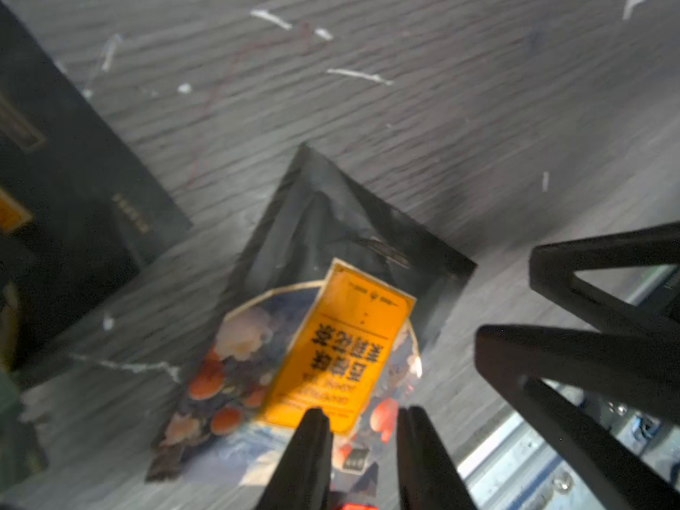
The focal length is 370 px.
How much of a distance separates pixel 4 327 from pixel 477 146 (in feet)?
0.435

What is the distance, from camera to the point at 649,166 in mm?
185

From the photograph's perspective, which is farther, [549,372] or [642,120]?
[642,120]

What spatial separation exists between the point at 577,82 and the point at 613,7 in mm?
33

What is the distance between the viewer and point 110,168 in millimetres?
77

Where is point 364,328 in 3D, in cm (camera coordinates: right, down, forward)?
(0.8, 2.2, 12.2)

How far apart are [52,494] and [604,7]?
0.749 ft

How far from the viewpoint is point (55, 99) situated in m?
0.070

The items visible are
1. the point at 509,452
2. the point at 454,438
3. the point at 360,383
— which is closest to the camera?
the point at 360,383

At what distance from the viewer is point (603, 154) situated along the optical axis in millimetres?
162

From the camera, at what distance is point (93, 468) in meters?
0.096

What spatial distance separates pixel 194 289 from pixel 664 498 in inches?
4.53

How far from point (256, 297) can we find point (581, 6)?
15.3 cm

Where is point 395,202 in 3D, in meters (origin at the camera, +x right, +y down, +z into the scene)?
(0.018, -0.016, 0.115)

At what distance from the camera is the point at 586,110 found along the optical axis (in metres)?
0.147

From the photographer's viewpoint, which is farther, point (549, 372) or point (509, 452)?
point (509, 452)

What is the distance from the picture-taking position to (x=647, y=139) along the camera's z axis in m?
0.176

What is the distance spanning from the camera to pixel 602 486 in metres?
0.084

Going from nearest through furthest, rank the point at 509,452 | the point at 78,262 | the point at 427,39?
1. the point at 78,262
2. the point at 427,39
3. the point at 509,452

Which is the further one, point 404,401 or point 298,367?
point 404,401

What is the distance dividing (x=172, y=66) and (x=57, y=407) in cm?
7.5

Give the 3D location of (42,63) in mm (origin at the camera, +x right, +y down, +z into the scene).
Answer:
(-55, -33, 67)

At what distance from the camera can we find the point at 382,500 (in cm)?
15.6
